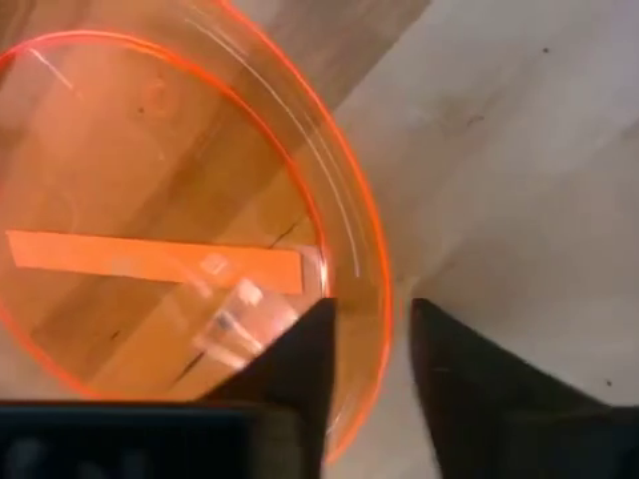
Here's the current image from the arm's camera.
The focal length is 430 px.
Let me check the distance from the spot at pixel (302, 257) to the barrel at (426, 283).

I'd need a view that shows the barrel, and this one doesn't.

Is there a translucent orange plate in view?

yes

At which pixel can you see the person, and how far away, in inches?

I can't see the person here.

